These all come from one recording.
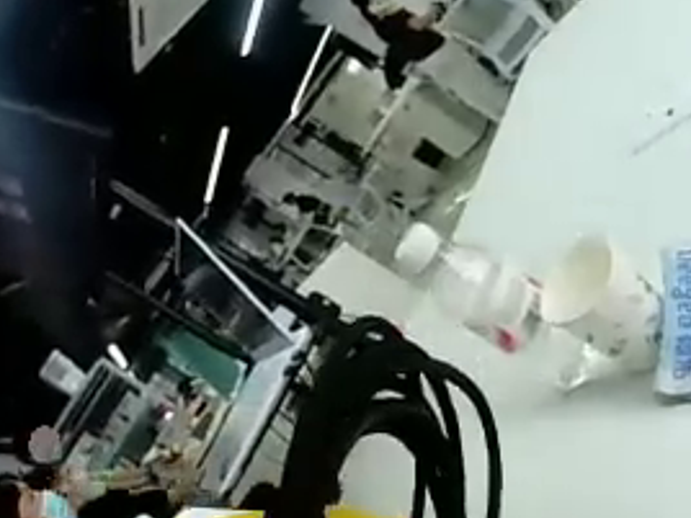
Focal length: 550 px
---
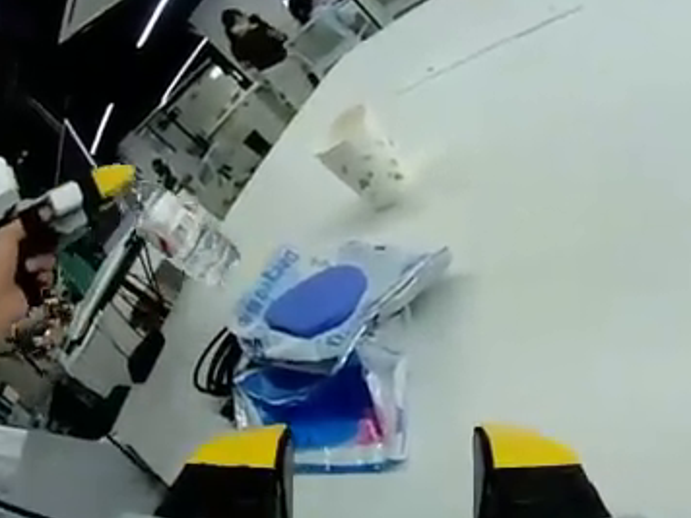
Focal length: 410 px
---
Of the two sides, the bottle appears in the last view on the left.
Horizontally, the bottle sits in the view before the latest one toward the right.
